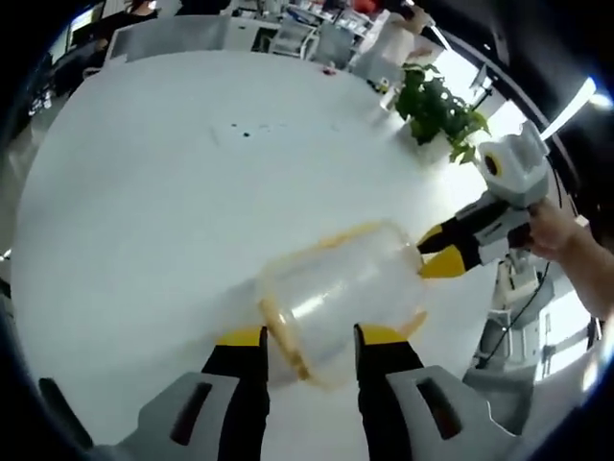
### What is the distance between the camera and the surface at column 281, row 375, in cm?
Roughly 16.0 centimetres

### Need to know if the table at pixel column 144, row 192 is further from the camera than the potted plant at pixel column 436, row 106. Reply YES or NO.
NO

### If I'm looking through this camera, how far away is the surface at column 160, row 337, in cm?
Roughly 12.9 centimetres

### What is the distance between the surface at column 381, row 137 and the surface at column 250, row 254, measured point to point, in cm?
Roughly 48.3 centimetres

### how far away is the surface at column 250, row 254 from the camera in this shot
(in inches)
Roughly 8.2 inches

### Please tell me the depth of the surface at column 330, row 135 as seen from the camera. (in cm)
Roughly 38.7 centimetres

